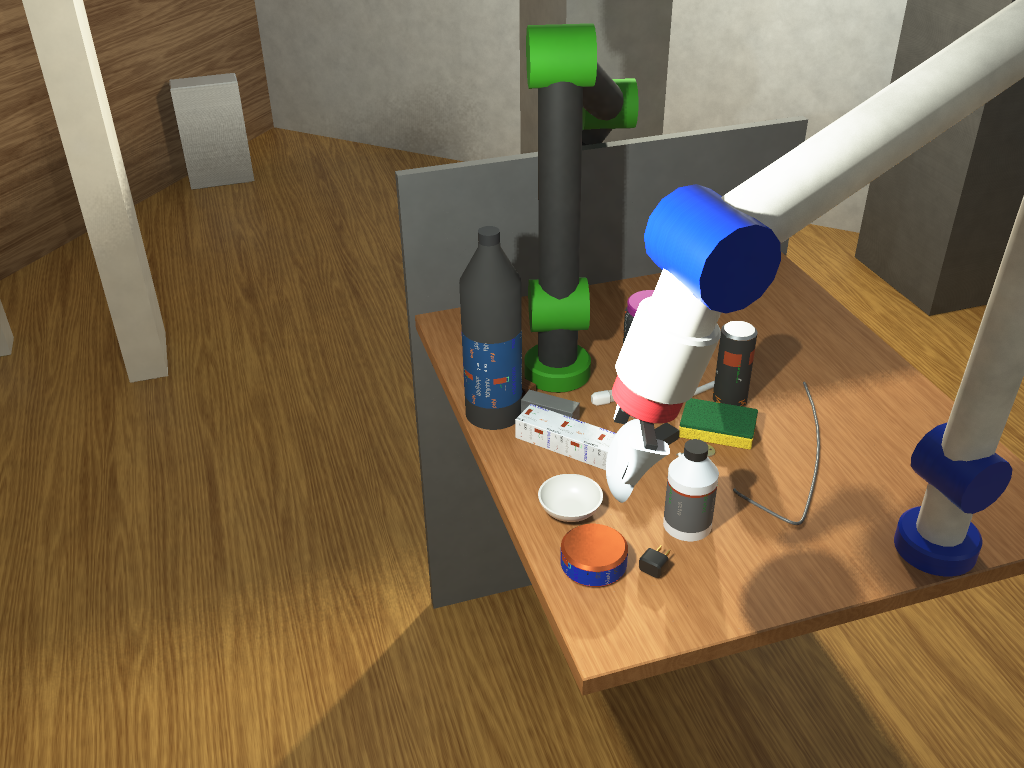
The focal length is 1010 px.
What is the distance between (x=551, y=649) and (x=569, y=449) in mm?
824

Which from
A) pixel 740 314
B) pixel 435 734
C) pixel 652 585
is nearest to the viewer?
pixel 652 585

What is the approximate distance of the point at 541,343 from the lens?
1590 millimetres

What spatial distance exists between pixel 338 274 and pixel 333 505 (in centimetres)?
119.6

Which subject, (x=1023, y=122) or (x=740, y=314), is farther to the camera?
(x=1023, y=122)

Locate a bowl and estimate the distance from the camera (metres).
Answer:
[620,460], 0.938 metres

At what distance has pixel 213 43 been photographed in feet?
13.62

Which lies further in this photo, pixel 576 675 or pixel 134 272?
pixel 134 272

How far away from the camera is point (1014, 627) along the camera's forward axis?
7.133 ft

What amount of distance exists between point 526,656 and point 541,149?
114.7 centimetres

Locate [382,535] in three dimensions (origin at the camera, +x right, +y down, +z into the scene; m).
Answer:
(-0.312, 0.365, 2.431)

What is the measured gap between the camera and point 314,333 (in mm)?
3181

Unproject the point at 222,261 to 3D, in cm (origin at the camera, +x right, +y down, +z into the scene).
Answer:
(-102.7, -43.4, 358.0)

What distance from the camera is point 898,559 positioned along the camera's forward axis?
1.29 meters

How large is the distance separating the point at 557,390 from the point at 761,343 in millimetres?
379

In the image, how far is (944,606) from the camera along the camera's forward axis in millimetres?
2225

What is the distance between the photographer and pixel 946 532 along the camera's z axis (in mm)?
1252

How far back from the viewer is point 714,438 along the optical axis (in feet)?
4.88
